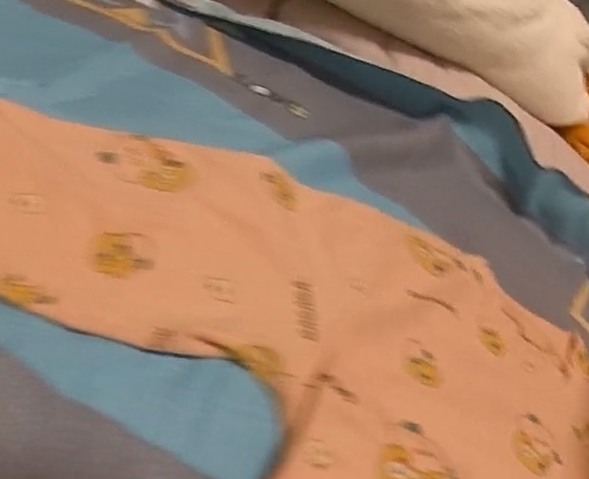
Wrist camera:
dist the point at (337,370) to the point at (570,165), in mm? 404 millimeters.
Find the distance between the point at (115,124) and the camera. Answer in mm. 283 millimeters.
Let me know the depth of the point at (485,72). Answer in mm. 516 millimeters.
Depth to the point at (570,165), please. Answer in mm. 495 millimeters.
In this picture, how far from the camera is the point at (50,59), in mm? 303 millimeters.
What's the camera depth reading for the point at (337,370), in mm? 229 millimeters.
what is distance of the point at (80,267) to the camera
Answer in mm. 203 millimeters.
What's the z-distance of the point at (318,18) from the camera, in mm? 491 millimeters.
